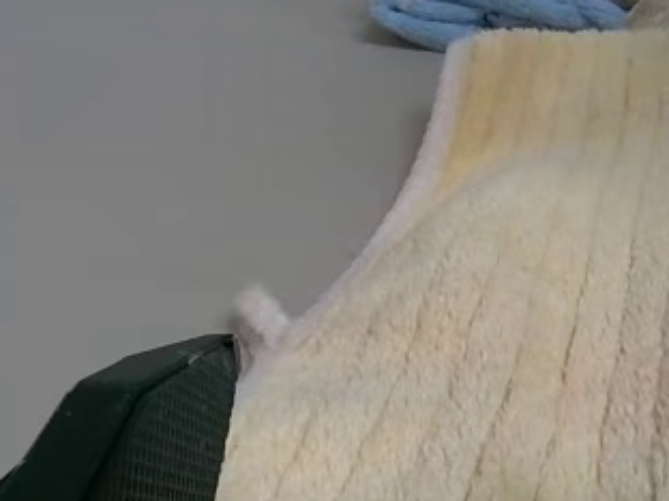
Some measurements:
depth at the surface at column 652, row 204 ... 0.24 m.
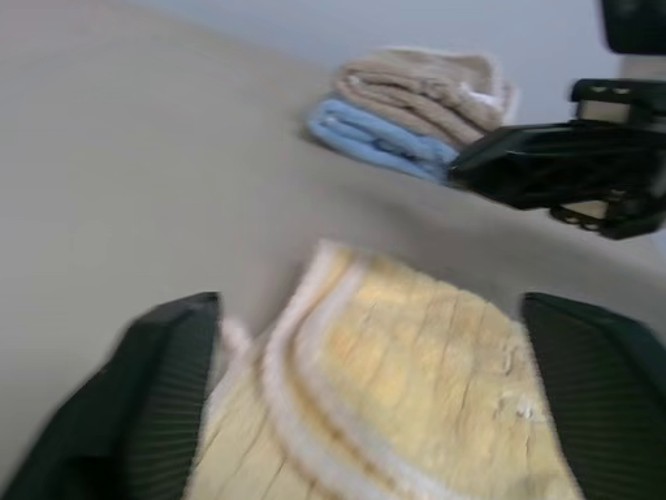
depth at the surface at column 319, row 373 ... 0.19 m.
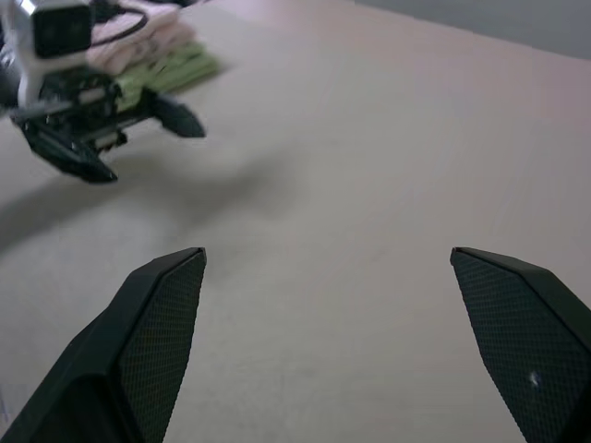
depth at the surface at column 43, row 212 ... 0.34 m.
